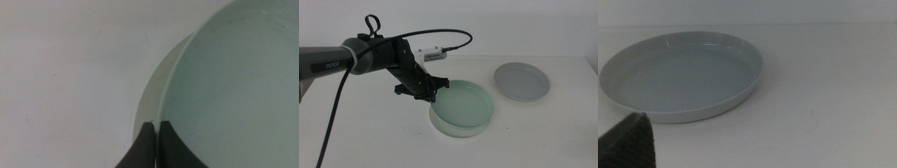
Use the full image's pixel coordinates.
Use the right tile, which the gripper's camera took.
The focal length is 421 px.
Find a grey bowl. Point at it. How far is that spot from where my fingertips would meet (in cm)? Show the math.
Where the fingertips would meet: at (780, 148), depth ≈ 11.9 cm
Grey bowl: at (684, 75), depth ≈ 51.2 cm
Ahead = object depth - fingertip depth = 51.2 - 11.9 = 39.3 cm
Right of the fingertips ≈ -9.2 cm
Down from the fingertips ≈ 1.7 cm
Straight-line distance = √(ahead² + right² + down²) = √(39.3² + (-9.2)² + 1.7²) = 40.4 cm
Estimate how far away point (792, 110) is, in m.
0.447
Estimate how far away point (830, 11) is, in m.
0.646
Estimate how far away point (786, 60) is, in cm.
54.7
